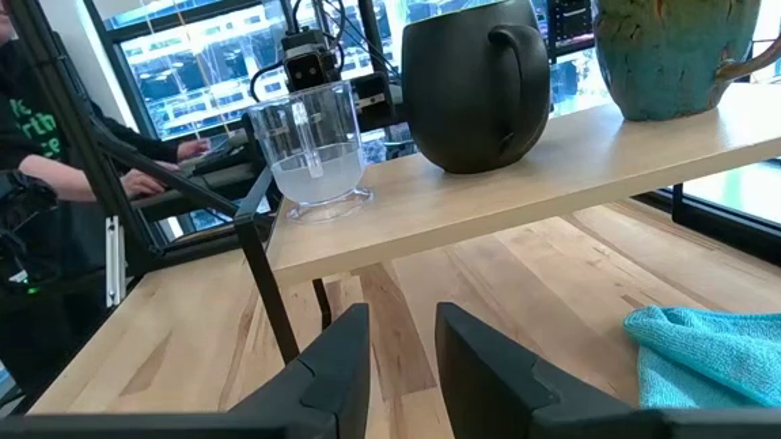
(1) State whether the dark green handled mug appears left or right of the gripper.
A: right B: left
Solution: A: right
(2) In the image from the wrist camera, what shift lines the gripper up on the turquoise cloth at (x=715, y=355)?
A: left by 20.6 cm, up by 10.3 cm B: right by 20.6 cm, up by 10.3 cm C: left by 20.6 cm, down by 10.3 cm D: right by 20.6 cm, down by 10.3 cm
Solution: D: right by 20.6 cm, down by 10.3 cm
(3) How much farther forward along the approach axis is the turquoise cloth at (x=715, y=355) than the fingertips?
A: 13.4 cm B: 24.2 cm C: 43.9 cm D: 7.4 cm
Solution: A: 13.4 cm
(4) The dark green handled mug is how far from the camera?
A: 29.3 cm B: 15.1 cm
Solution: A: 29.3 cm
